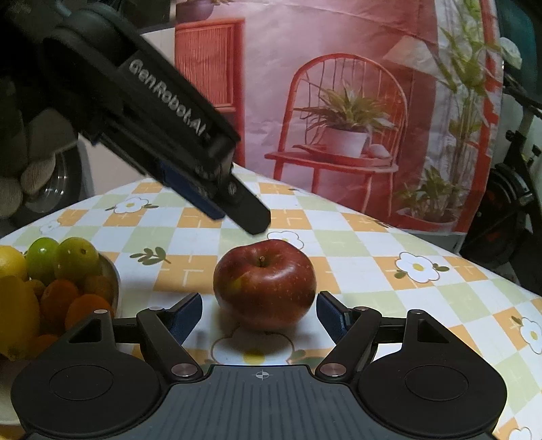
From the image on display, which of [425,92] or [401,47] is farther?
[425,92]

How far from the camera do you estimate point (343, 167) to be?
764 millimetres

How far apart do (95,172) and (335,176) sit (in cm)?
111.0

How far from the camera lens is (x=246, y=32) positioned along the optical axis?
53.9 cm

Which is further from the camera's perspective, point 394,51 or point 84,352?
point 394,51

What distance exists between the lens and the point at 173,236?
0.912ft

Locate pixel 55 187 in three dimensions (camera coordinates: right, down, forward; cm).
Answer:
(-94.2, -22.8, 86.2)

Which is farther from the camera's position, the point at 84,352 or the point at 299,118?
the point at 299,118

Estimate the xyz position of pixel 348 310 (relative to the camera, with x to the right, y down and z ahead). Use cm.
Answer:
(3.8, 3.1, 10.1)

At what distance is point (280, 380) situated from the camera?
0.052 meters

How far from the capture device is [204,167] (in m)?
0.081

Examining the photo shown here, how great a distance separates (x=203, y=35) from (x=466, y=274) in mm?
809

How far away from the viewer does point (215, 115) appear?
3.05 inches

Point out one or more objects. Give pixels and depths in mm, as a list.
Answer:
- checked cloth (356,267): 242 mm

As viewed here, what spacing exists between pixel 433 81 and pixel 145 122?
0.940 m

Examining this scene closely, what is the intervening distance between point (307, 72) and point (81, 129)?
27.85 inches

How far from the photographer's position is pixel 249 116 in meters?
0.683

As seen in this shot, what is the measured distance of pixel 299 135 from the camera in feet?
2.356
